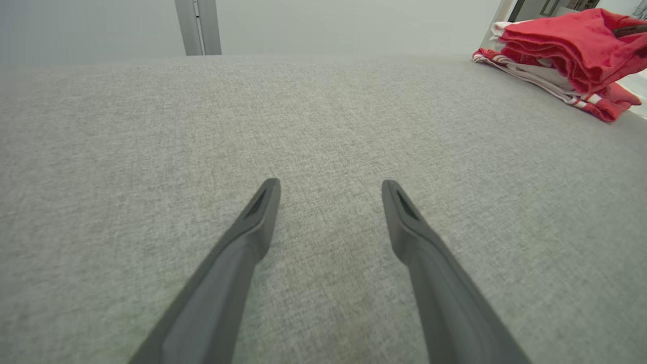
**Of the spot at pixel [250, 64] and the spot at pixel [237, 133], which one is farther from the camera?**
the spot at pixel [250, 64]

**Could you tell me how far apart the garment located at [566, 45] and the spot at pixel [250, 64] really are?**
371 mm

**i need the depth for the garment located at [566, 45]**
280 mm

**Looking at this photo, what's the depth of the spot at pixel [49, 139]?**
126 mm

